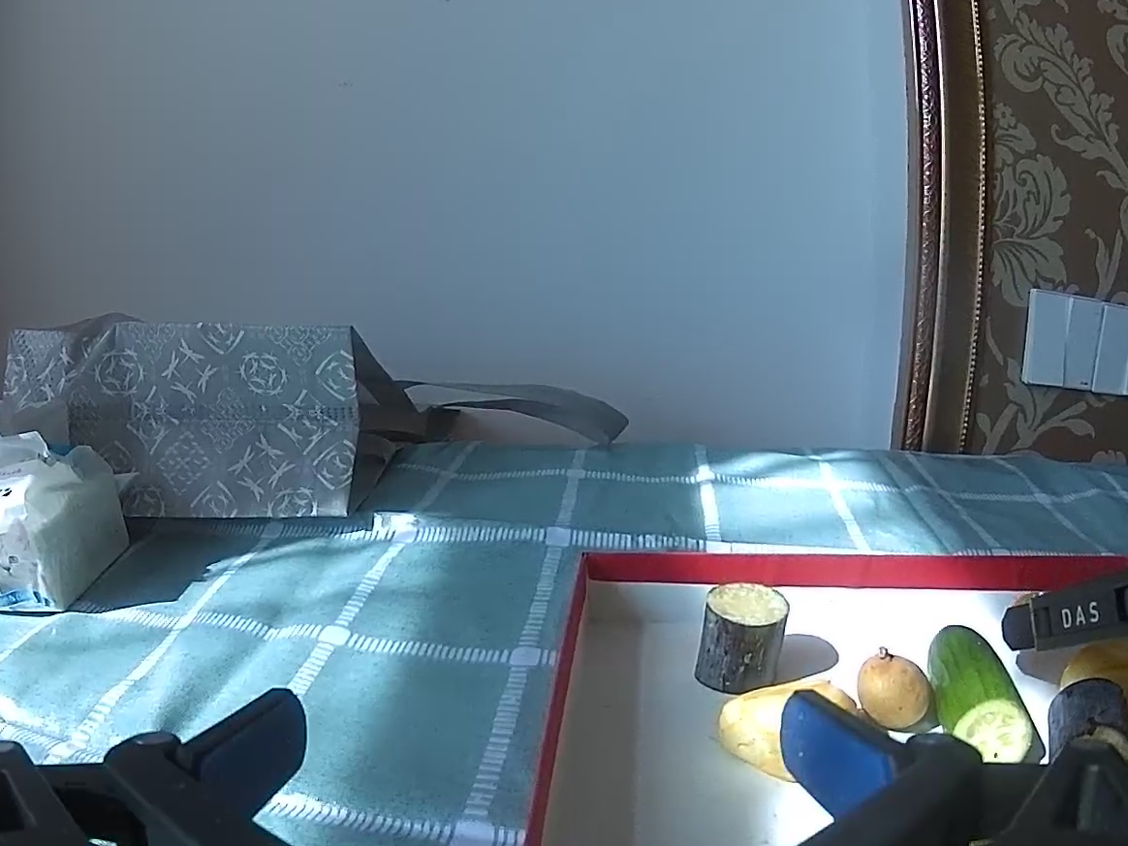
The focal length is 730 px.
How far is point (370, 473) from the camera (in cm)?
48.0
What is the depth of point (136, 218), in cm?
67.7
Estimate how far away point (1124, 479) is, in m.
0.468
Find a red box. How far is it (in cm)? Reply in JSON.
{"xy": [628, 728], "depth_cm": 26.3}
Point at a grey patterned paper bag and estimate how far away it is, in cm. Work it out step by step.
Pixel: (225, 418)
Opposite edges: (309, 515), (319, 326)
Apparent size = √((319 − 309)² + (515 − 326)²) = 189 px
True size ≈ 11.3 cm
Depth = focal length × true size / apparent size = 730 × 11.3 / 189 = 43.6 cm
